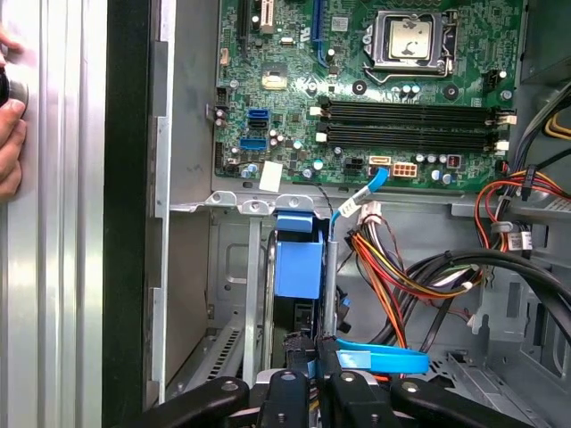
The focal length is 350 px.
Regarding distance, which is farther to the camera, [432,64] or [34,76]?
[34,76]

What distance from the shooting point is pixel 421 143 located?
0.292 m

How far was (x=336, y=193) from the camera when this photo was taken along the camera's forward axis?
313 millimetres

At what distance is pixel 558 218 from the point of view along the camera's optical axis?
0.231 meters

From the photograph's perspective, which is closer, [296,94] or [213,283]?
[296,94]

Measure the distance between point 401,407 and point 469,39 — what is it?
0.300m

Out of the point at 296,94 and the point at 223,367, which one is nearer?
the point at 223,367

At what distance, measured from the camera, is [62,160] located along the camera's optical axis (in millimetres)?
339

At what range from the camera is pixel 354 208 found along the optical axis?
251mm

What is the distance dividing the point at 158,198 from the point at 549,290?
22.9cm

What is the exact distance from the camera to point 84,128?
335 mm

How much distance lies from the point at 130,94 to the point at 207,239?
186 mm

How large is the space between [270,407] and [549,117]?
0.304m

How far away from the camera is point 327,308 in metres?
0.178

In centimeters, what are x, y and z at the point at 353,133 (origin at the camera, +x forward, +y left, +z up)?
(29.5, -5.7, 7.1)

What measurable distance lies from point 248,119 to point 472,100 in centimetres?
18.8

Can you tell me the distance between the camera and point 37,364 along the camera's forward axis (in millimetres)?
353

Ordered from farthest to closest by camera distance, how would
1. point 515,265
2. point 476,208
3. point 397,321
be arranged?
1. point 476,208
2. point 397,321
3. point 515,265

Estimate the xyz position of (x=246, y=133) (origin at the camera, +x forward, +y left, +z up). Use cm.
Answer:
(30.5, 3.3, 7.3)

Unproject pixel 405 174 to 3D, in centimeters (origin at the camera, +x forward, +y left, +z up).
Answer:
(29.4, -10.0, 3.7)

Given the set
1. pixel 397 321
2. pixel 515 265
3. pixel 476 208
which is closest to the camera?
pixel 515 265

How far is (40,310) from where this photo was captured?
1.147 ft

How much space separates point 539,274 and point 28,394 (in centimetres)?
46.4
